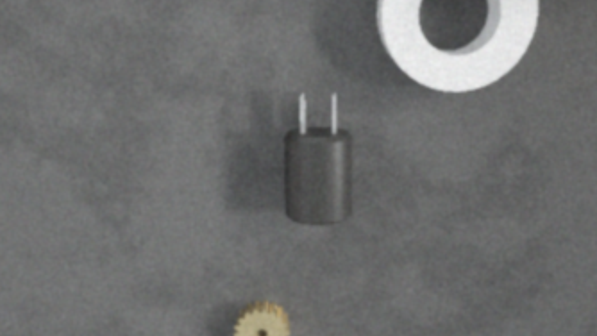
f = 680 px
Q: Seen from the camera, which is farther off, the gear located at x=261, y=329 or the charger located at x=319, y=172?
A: gear
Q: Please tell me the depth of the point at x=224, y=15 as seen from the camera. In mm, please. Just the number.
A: 280
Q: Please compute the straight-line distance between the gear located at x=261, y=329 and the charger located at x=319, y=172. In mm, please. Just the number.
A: 90
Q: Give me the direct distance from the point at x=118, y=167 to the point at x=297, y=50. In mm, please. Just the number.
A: 93
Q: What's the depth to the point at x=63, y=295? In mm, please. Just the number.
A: 315
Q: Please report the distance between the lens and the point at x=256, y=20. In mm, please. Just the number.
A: 280
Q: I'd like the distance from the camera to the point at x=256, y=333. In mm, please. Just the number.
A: 310
